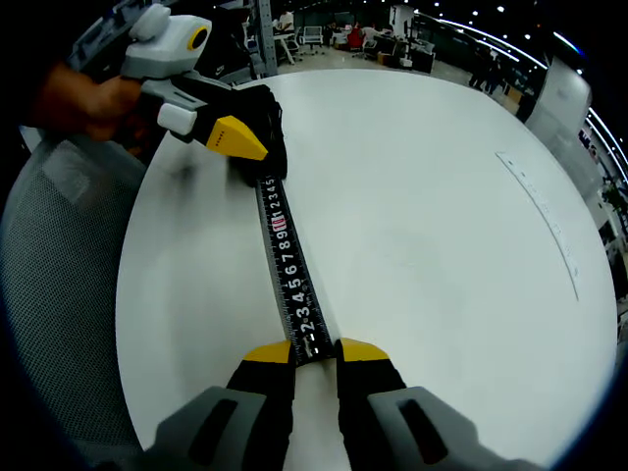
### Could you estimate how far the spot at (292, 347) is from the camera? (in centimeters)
9.8 centimeters.

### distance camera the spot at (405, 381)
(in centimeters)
11.1 centimeters.

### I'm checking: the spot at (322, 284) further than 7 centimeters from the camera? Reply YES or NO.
YES.

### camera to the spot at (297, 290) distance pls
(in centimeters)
13.1 centimeters.

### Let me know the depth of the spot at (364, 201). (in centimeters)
18.5 centimeters.

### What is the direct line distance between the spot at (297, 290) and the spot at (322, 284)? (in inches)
0.9 inches.

